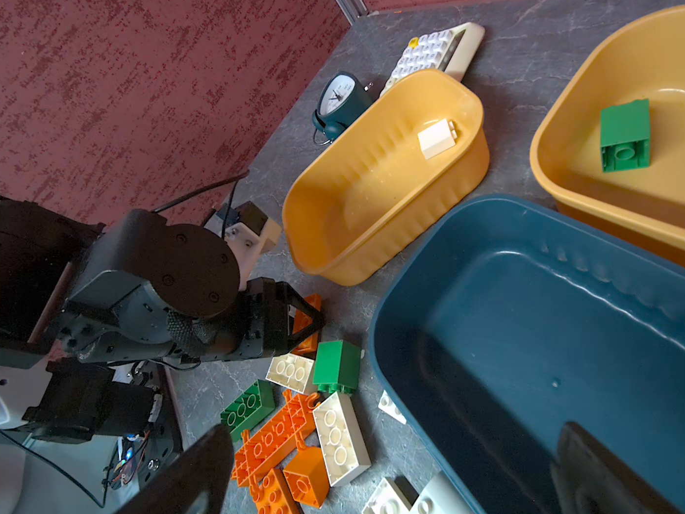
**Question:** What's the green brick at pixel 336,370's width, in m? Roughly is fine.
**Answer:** 0.04 m

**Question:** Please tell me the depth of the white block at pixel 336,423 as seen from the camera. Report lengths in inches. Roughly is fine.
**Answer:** 12 in

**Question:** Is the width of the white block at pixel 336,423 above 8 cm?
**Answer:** No

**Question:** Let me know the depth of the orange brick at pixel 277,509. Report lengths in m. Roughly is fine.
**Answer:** 0.30 m

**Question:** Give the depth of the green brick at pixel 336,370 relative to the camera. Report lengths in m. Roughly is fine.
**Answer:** 0.31 m

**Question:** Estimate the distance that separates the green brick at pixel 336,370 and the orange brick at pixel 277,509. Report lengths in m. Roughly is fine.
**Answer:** 0.13 m

